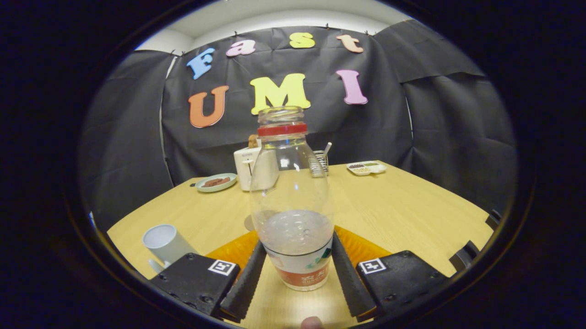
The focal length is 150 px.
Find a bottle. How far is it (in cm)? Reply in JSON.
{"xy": [290, 186], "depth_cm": 9.1}
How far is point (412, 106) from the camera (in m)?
0.695
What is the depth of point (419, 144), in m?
0.733
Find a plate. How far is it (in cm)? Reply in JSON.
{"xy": [222, 186], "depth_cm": 55.9}
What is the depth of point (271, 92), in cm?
76.2
